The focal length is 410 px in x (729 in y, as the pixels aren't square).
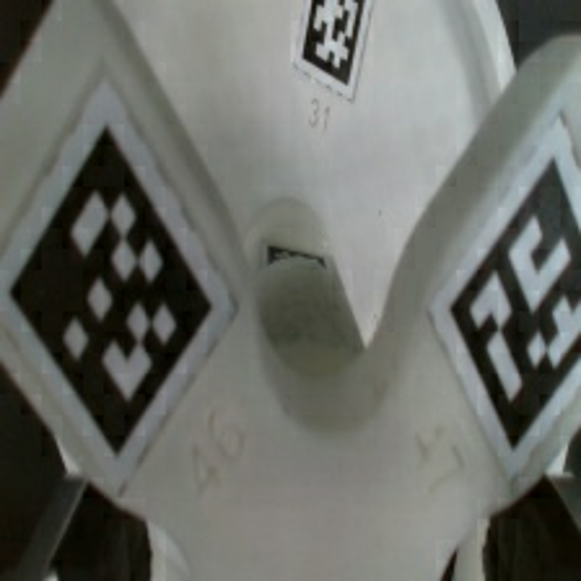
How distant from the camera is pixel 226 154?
17.0cm

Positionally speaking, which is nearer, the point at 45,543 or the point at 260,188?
the point at 45,543

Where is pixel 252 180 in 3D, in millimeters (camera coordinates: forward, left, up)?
(173, 18, 25)

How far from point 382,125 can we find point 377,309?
1.81 inches

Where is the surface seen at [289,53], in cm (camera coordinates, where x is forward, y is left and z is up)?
(16.5, 0.2, 5.3)

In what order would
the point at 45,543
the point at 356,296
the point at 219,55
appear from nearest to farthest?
the point at 45,543 → the point at 219,55 → the point at 356,296

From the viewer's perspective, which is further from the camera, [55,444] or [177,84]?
[55,444]

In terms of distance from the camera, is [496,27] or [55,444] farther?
[55,444]

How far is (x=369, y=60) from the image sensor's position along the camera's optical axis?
0.551 feet

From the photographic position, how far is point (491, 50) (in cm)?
16.8

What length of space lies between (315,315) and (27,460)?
163 millimetres

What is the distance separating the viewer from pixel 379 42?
0.167 metres

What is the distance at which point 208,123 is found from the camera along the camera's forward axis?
0.550 feet

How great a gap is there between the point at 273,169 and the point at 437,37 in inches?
2.89

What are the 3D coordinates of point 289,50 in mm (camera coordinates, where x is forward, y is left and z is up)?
(165, 2, 53)

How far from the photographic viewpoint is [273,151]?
17.1 cm

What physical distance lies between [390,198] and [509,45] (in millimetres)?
60

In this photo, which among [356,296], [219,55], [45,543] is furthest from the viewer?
[356,296]

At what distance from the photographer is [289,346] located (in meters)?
0.086

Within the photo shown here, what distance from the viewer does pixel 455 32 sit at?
0.550 ft

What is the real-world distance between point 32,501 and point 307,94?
164mm

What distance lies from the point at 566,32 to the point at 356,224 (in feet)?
0.327

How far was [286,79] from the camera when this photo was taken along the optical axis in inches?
6.57
